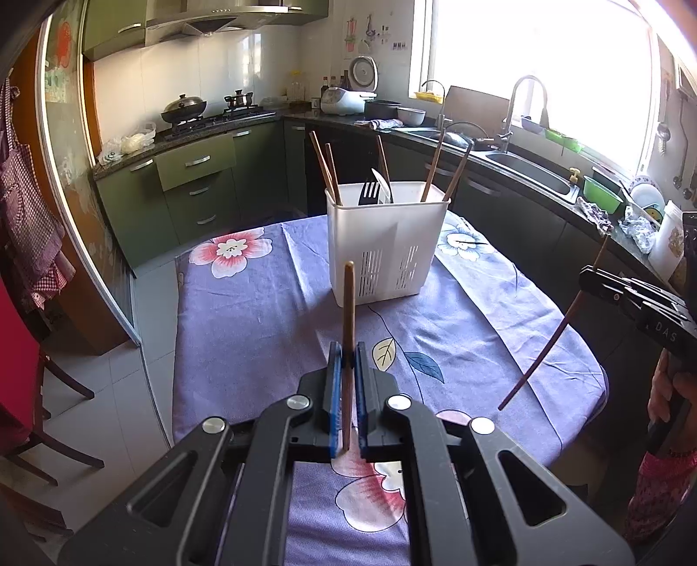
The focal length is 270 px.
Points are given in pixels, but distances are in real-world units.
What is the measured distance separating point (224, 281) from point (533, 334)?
50.6 centimetres

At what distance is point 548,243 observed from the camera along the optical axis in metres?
0.65

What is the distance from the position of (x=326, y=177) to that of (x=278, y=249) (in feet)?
0.74

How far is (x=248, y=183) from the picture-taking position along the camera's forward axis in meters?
1.65

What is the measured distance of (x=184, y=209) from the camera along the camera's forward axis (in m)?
1.44

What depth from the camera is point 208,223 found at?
162.4 cm

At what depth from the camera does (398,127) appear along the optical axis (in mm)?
1093

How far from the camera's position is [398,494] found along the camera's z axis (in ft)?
0.65

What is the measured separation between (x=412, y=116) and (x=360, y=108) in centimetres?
36.0

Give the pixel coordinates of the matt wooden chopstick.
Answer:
[347,314]

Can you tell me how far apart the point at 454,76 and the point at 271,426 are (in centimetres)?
180.1

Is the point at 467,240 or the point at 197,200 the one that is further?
the point at 197,200

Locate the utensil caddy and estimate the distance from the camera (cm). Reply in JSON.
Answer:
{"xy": [386, 244], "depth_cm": 31.2}

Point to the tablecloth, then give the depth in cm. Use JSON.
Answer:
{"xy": [244, 322], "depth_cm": 35.0}

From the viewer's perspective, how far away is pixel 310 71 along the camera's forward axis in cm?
170.1

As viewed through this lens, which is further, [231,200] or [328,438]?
[231,200]

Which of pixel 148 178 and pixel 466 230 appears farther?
pixel 148 178

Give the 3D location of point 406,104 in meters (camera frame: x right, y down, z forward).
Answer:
(0.377, -1.143, 1.388)

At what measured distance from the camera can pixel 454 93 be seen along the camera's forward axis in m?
1.12

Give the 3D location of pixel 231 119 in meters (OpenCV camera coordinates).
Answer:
(-0.757, -1.099, 1.406)
